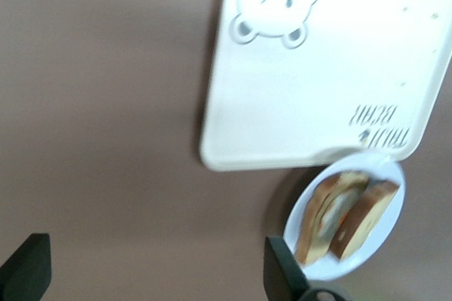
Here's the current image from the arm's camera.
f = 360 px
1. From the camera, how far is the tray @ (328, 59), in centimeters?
I'd say 46.6 cm.
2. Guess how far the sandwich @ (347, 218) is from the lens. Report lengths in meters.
0.506 m, roughly.
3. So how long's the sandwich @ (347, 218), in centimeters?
It measures roughly 13.1 cm.
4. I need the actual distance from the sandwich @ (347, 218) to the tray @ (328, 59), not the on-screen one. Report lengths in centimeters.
About 22.4 cm apart.
